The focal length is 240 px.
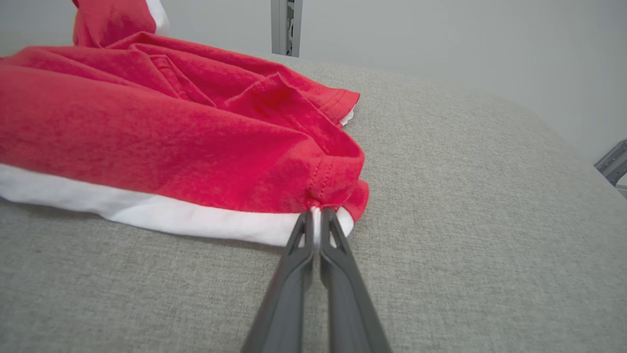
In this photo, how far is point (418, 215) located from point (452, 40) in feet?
1.927

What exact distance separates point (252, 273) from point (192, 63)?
13.8cm

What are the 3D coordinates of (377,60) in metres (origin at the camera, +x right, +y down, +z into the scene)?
(0.157, -0.331, 0.583)

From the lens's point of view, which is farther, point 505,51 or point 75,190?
point 505,51

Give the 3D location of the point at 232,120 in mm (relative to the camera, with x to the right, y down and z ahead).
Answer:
(-40, -37, 119)

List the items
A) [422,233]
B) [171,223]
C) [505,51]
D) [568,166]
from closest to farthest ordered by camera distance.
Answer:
[171,223]
[422,233]
[568,166]
[505,51]

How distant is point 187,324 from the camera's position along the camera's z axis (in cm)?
9.4

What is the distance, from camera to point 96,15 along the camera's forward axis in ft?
0.440

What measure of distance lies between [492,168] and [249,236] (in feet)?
0.631

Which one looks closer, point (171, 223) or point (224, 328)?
point (224, 328)

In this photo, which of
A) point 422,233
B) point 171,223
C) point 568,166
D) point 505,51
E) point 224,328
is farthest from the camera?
point 505,51

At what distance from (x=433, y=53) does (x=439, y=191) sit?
552 millimetres

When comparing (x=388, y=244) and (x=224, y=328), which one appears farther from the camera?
(x=388, y=244)

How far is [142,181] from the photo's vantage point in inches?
4.66

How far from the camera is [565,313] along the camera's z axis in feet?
0.383

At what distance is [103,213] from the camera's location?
115mm

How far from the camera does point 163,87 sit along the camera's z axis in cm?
13.7

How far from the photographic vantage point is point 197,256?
0.111 m

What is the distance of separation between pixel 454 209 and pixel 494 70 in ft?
2.028

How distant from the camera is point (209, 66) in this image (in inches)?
6.14

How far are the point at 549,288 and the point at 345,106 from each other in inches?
6.70

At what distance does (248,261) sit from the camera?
112 mm

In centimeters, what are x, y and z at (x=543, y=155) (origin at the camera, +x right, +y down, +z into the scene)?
(22.0, -3.9, 22.2)
